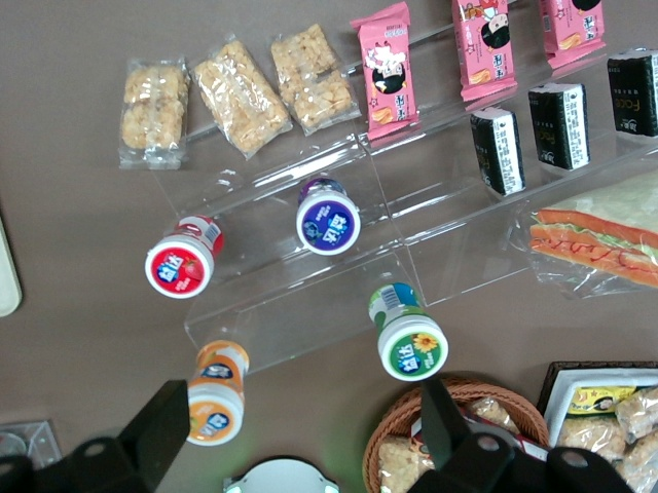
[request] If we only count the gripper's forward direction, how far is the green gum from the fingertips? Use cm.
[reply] approx. 15.6 cm
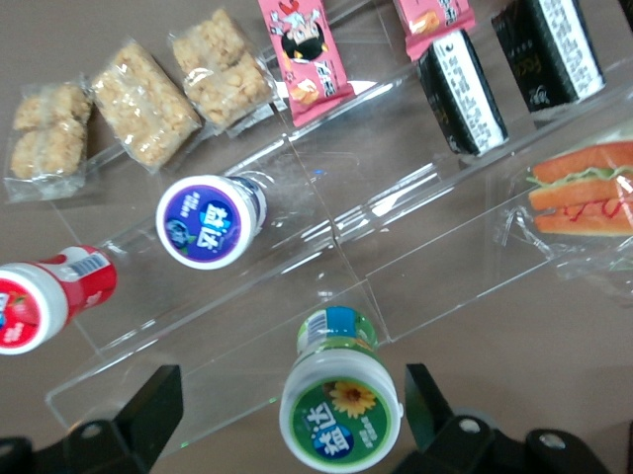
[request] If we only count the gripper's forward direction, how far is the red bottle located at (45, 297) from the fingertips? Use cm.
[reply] approx. 7.4 cm
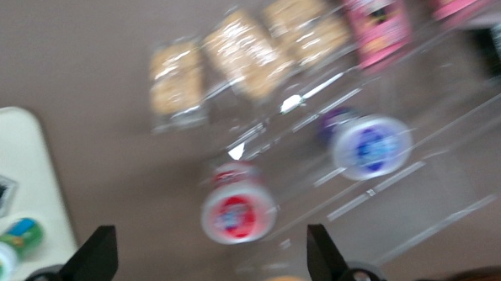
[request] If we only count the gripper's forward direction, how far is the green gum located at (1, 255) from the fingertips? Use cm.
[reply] approx. 22.3 cm
